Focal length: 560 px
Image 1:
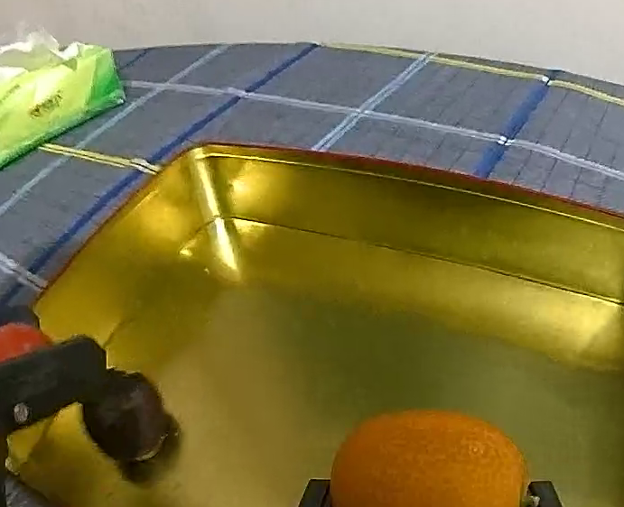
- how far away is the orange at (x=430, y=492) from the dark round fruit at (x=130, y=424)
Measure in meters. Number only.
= 0.133
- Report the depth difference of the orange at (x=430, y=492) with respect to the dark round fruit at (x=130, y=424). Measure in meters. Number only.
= -0.097
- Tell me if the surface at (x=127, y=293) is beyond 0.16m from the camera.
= yes
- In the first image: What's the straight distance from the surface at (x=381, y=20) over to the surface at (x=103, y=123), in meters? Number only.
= 0.321
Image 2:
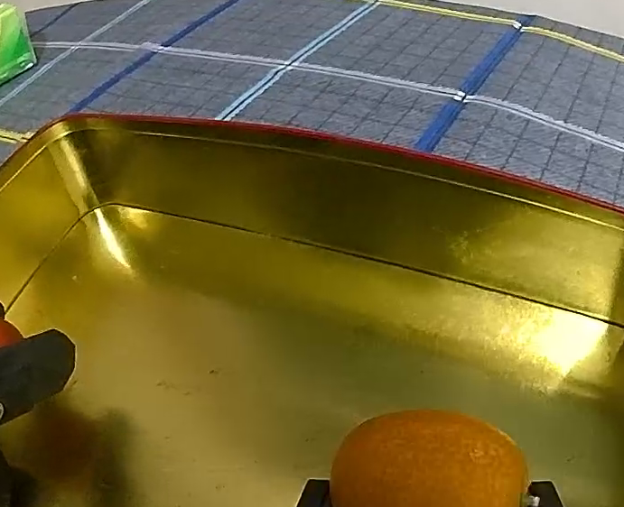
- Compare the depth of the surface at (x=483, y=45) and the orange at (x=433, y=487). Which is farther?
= surface at (x=483, y=45)
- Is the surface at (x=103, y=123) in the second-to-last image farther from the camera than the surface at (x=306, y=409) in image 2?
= yes
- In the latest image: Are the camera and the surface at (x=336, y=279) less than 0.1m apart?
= no
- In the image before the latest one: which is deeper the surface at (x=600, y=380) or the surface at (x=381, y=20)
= surface at (x=381, y=20)
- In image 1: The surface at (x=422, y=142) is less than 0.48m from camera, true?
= yes
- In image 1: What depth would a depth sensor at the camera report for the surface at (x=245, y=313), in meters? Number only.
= 0.247
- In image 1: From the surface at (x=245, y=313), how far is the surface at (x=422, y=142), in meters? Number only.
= 0.163
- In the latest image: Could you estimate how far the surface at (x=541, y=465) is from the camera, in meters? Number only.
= 0.132
